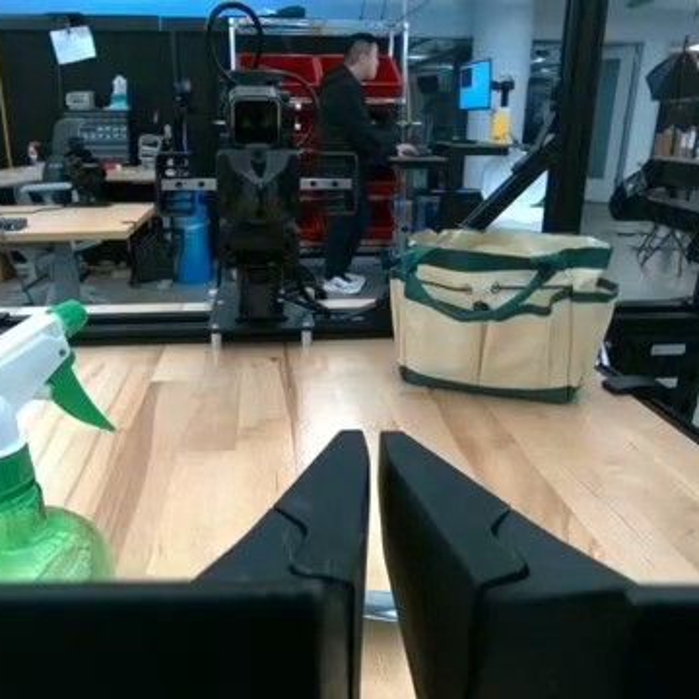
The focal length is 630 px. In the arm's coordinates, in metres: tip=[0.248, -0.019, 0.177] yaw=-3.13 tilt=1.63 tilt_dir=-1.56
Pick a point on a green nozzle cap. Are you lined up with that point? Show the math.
Green nozzle cap: at (72, 317)
Going straight down, the gripper lands: below the picture
Offset right in the picture: about -0.124 m
Offset up in the picture: about 0.185 m
Picture right, in the arm's axes = (cos(yaw), sin(yaw)) = (cos(-3.13), sin(-3.13)) = (-1.000, -0.012)
Picture up, in the arm's axes = (-sin(yaw), cos(yaw)) = (0.012, -1.000)
Move = offset right * picture right + offset up * picture up = -0.124 * (-1.000, -0.012) + 0.185 * (0.012, -1.000) = (0.126, -0.184) m
New position = tip + move = (0.248, -0.019) + (0.126, -0.184) = (0.374, -0.203) m
Length of the move = sqrt(0.126^2 + (-0.184)^2) = 0.223 m
Lined up (within 0.02 m)? 0.223 >= 0.02, so no
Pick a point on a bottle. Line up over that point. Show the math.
Bottle: at (22, 542)
Going straight down, the gripper lands: below the picture
Offset right in the picture: about -0.133 m
Offset up in the picture: about 0.130 m
Picture right, in the arm's axes = (cos(yaw), sin(yaw)) = (cos(-3.13), sin(-3.13)) = (-1.000, -0.012)
Picture up, in the arm's axes = (-sin(yaw), cos(yaw)) = (0.012, -1.000)
Move = offset right * picture right + offset up * picture up = -0.133 * (-1.000, -0.012) + 0.130 * (0.012, -1.000) = (0.135, -0.128) m
New position = tip + move = (0.248, -0.019) + (0.135, -0.128) = (0.383, -0.147) m
Length of the move = sqrt(0.135^2 + (-0.128)^2) = 0.186 m
Already lined up (within 0.02 m)? 0.186 >= 0.02, so no
